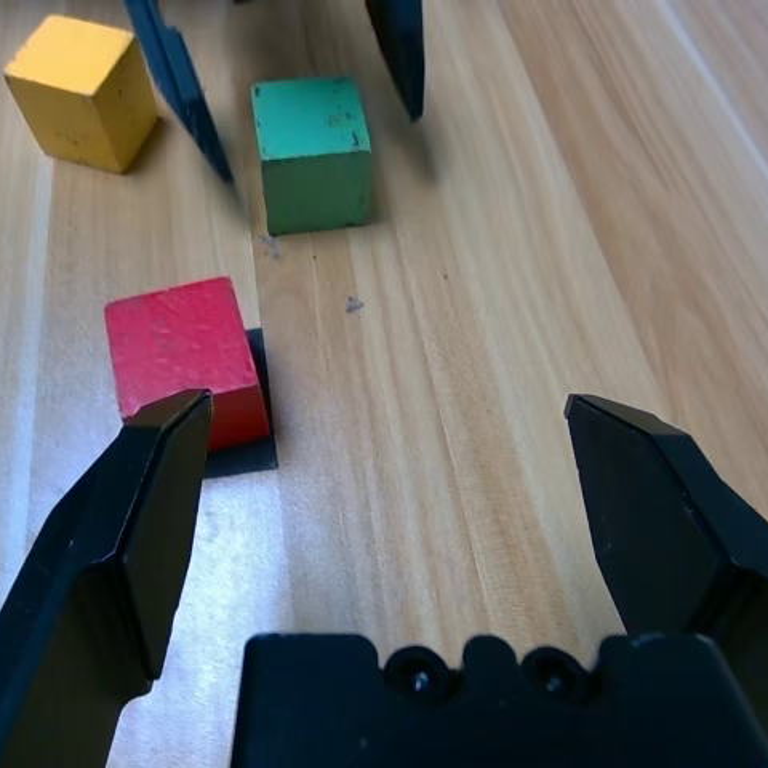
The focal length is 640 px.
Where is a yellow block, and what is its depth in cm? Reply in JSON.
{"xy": [84, 90], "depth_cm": 23.9}
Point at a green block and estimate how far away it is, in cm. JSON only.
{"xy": [309, 148], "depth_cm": 22.8}
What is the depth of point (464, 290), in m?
0.248
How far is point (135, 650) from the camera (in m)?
0.088
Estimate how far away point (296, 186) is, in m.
0.238
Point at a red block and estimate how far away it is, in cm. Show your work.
Position in the image: (184, 360)
Endpoints: (115, 387), (252, 355)
Apparent size = √((252 − 115)² + (387 − 355)²) = 141 px
Real size ≈ 4.0 cm
Distance from the camera = focal length × real size / apparent size = 640 × 4.0 / 141 = 18.2 cm
